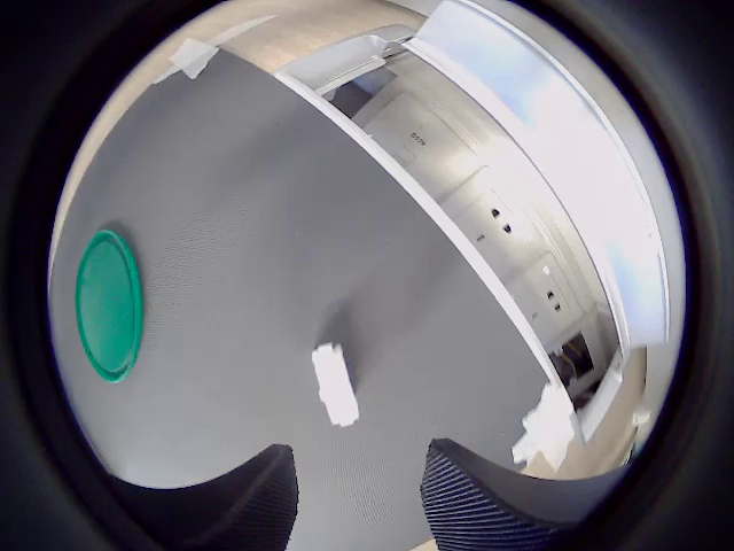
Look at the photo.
(1) Distance of the point at column 304, row 366 relative to the point at column 567, row 187 in inches?
Solution: 7
(2) Which one is deeper in the image, the point at column 469, row 387 or the point at column 398, row 86?
Solution: point at column 398, row 86
(3) Find the distance between the point at column 528, row 389 and the camera. [inches]
Solution: 6
(4) Which is closer to where the photo was taken from, the point at column 557, row 471 or the point at column 304, row 366?
Solution: point at column 304, row 366
